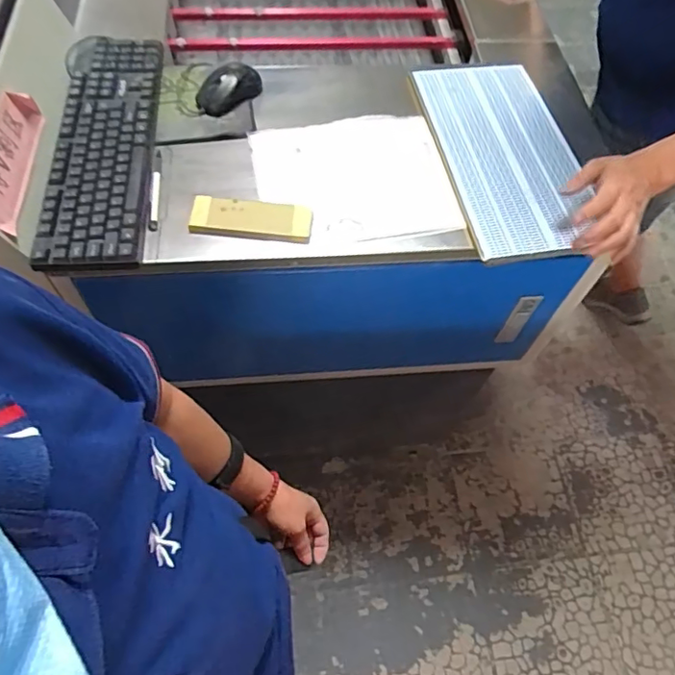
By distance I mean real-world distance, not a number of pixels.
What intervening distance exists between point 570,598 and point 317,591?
0.63m

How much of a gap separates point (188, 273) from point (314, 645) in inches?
39.85

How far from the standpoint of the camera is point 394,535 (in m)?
1.43

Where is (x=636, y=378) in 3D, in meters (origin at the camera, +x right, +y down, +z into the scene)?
(0.909, 0.124, 1.686)

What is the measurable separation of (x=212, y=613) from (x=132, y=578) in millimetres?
62

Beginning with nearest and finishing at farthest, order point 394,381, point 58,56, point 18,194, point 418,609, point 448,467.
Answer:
point 18,194 → point 58,56 → point 394,381 → point 418,609 → point 448,467

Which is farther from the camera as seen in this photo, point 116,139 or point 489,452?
point 489,452

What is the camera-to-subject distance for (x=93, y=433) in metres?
0.26

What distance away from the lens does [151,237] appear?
28.02 inches

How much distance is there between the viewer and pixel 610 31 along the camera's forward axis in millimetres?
915

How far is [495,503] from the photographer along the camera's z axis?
1474 mm

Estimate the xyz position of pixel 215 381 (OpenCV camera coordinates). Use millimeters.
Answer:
(-220, 79, 1000)

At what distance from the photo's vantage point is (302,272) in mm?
734

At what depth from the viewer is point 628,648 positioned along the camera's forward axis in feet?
4.31

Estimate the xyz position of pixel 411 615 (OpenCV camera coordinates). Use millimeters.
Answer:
(179, 676, 1345)

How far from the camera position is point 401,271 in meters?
0.75

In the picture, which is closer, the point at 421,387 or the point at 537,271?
the point at 537,271

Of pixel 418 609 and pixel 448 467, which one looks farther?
pixel 448 467

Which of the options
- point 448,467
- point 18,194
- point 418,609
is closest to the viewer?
point 18,194

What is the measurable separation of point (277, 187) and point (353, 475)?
3.113 feet

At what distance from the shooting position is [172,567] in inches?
10.83

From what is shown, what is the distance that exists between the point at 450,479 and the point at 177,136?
1115 millimetres

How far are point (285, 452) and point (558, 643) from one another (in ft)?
2.61
